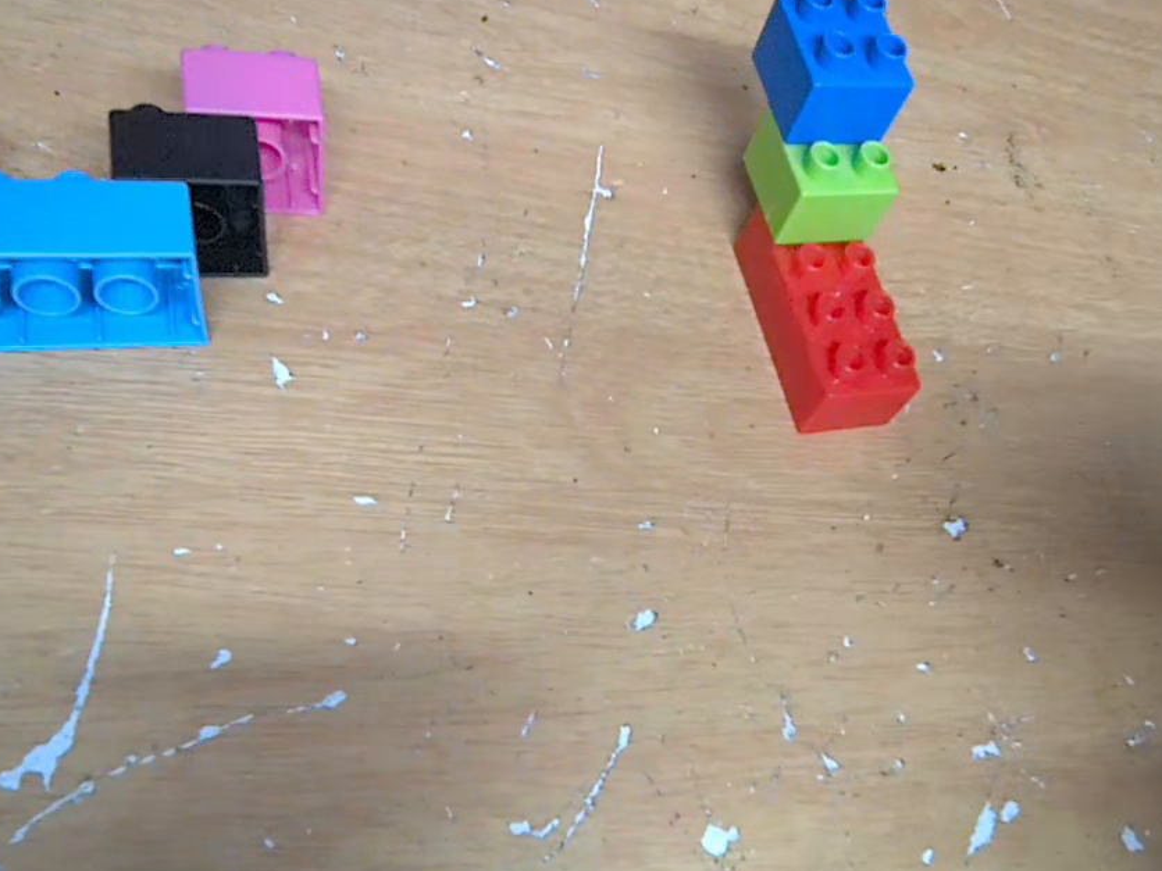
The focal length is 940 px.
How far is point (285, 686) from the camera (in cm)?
20.6
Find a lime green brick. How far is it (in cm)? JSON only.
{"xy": [829, 189], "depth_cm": 25.5}
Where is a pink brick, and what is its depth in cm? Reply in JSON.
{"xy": [245, 85], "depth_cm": 22.3}
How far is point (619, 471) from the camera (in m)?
0.25
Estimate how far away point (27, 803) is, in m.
0.18
